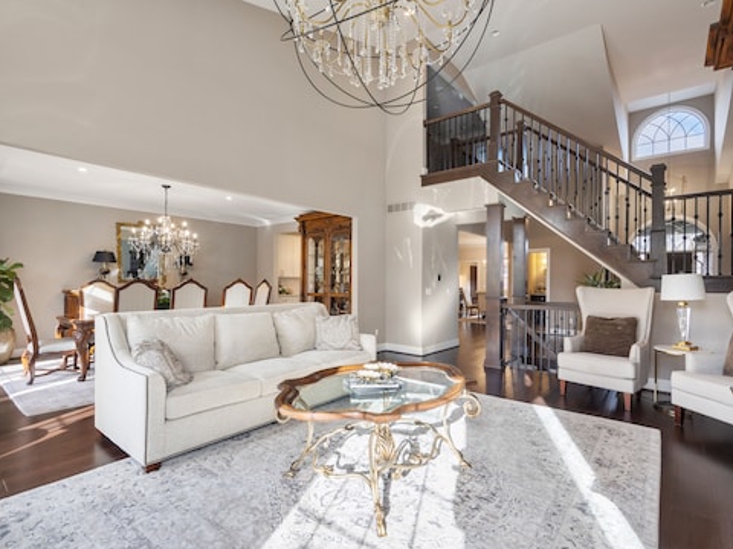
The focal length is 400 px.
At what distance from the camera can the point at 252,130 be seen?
15.2 feet

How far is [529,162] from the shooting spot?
553 cm

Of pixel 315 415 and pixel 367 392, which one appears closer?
pixel 315 415

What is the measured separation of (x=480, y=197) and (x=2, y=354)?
21.5 ft

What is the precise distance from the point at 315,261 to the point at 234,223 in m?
2.62

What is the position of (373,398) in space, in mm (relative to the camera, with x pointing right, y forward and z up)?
(40, 2357, -735)

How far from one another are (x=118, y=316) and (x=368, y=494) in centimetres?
215

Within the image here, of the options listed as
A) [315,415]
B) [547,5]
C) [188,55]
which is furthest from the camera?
[547,5]

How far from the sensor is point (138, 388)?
239cm

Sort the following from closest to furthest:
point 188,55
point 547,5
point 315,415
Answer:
point 315,415, point 188,55, point 547,5

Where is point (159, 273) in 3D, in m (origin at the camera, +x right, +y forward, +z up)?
(-3.70, 7.14, 0.01)

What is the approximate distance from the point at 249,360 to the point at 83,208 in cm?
506

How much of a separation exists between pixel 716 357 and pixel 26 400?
591 centimetres

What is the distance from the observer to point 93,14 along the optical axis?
11.1 feet

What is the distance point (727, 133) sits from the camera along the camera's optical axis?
6751 mm

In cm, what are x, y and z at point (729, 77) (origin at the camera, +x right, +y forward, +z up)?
(546, 607, 298)

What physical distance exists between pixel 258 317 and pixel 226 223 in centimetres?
532

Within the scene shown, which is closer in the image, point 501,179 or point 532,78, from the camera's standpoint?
point 501,179

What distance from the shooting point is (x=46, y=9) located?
10.2 ft

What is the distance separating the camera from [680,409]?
314cm

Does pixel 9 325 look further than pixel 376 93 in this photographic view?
No

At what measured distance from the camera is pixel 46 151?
3115 mm

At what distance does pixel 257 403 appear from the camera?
2.91m
